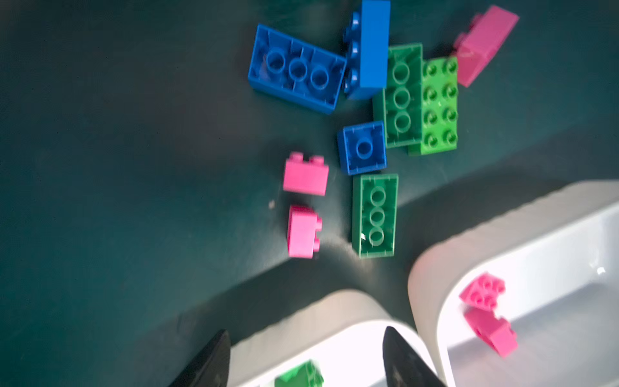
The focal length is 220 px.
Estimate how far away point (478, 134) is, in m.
0.200
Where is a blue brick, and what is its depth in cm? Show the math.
Pixel: (295, 71)
Opposite edges: (252, 54), (340, 86)
Size in the image = √((340 − 252)² + (86 − 54)²) = 94 px
Physical size ≈ 6.5 cm
Distance = focal length × physical size / size in the image = 220 × 6.5 / 94 = 15.2 cm
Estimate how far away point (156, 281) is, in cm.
19.2
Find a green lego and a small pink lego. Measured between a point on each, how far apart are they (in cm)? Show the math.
Green lego: pixel (396, 104), depth ≈ 16.5 cm
Small pink lego: pixel (306, 176), depth ≈ 15.9 cm
Gap across the image ≈ 8.6 cm
Depth gap = 16.5 − 15.9 = 0.6 cm
Distance = √(gap across the image² + depth gap²) = √(8.6² + 0.6²) = 8.6 cm
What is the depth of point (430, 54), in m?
0.181
